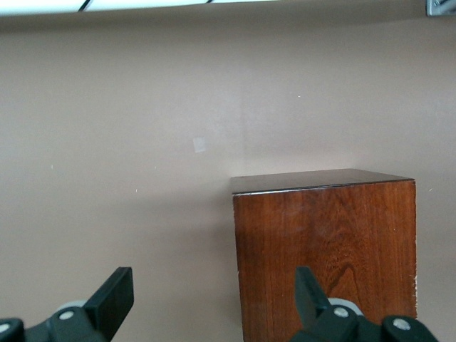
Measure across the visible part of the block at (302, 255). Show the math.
Physical size ≈ 25.3 cm
Edge pixels: (237, 261), (415, 247)
Size in pixels = √((415 - 237)² + (261 - 247)²) = 179 px
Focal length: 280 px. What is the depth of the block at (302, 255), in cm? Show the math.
Distance from the camera = focal length × physical size / size in pixels = 280 × 25.3 / 179 = 39.6 cm
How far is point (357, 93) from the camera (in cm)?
57.4
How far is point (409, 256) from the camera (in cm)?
38.9
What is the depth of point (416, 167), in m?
0.590
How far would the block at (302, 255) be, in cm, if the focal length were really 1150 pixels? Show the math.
Distance from the camera = focal length × physical size / size in pixels = 1150 × 25.3 / 179 = 162.5 cm
